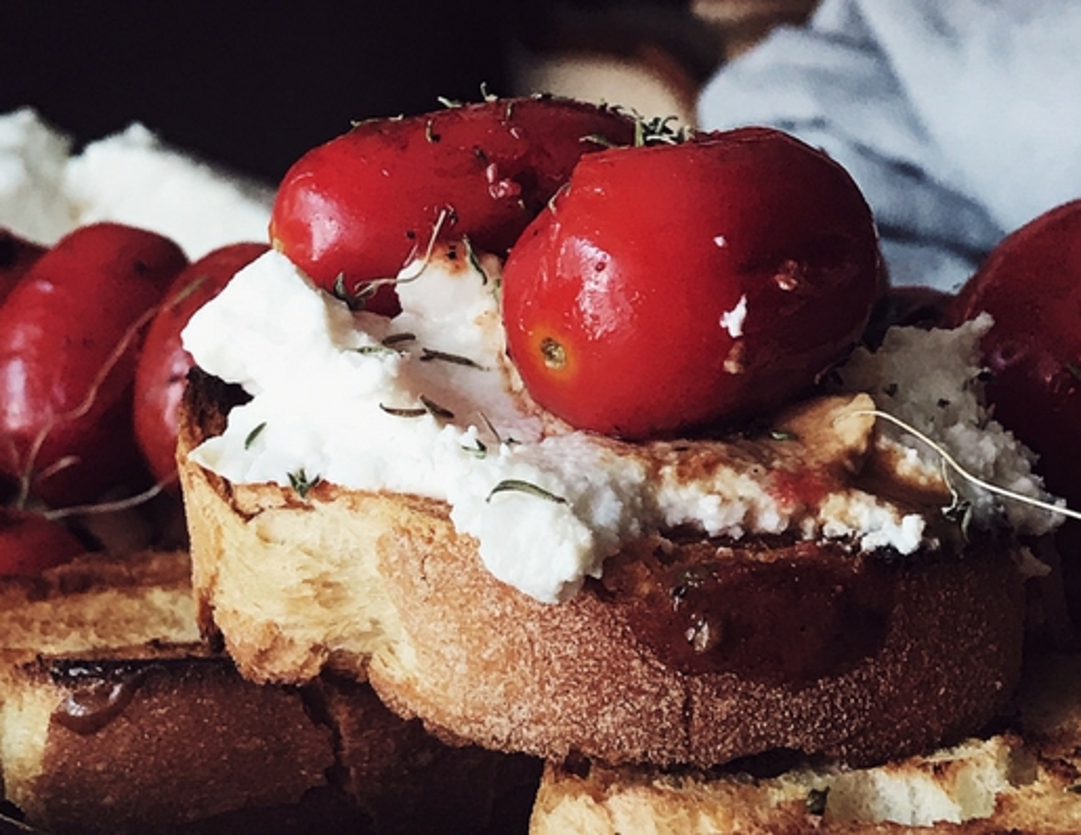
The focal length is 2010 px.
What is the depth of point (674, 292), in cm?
14.6
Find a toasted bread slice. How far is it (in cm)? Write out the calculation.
Pixel: (603, 634)
Edge pixels: (200, 571), (1012, 684)
Apparent size = sqrt((1012 - 200)**2 + (684 - 571)**2) = 820 px
Real size ~ 6.2 cm
Distance = focal length * real size / apparent size = 2010 * 6.2 / 820 = 15.2 cm
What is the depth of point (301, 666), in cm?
16.5
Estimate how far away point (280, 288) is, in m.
0.16
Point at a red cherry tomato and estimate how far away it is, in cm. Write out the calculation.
Pixel: (689, 284)
Edge pixels: (513, 347), (870, 217)
Apparent size = sqrt((870 - 513)**2 + (347 - 217)**2) = 380 px
Real size ~ 2.8 cm
Distance = focal length * real size / apparent size = 2010 * 2.8 / 380 = 14.8 cm
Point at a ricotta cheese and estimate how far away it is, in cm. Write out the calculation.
Pixel: (498, 435)
Edge pixels: (189, 347), (1033, 485)
Apparent size = sqrt((1033 - 189)**2 + (485 - 347)**2) = 855 px
Real size ~ 6.5 cm
Distance = focal length * real size / apparent size = 2010 * 6.5 / 855 = 15.3 cm
